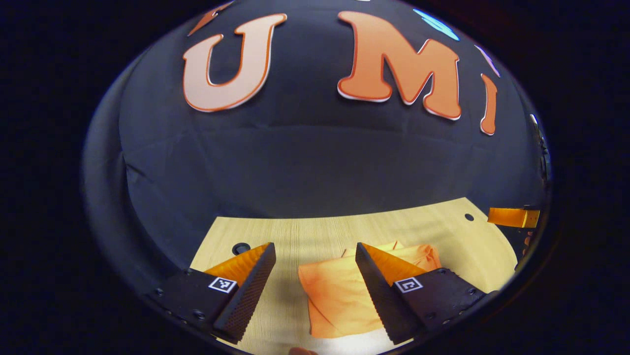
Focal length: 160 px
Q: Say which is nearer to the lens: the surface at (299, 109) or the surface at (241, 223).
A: The surface at (299, 109), it seems.
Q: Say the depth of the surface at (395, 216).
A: The camera is 49.8 cm from the surface at (395, 216).
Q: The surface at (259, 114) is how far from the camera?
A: Around 29.8 cm.
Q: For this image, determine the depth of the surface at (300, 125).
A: It's roughly 32.2 cm from the lens.
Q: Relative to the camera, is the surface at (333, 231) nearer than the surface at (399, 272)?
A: No.
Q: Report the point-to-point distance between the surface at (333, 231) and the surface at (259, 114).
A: roughly 42.1 cm
